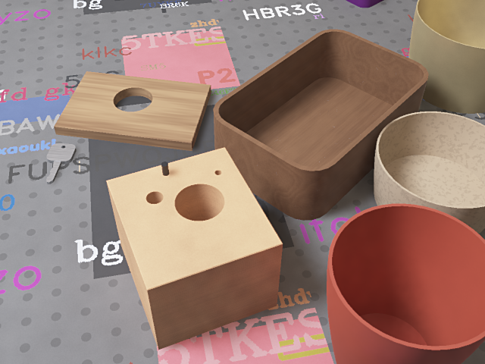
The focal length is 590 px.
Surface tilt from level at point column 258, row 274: 90°
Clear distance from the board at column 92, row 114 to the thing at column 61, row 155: 0.5 in
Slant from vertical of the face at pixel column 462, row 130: 6°
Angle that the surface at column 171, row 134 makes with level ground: 0°
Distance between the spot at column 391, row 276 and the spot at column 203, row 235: 5.2 in
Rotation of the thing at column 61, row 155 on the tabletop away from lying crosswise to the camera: 85°
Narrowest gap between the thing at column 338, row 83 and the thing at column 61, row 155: 5.0 in
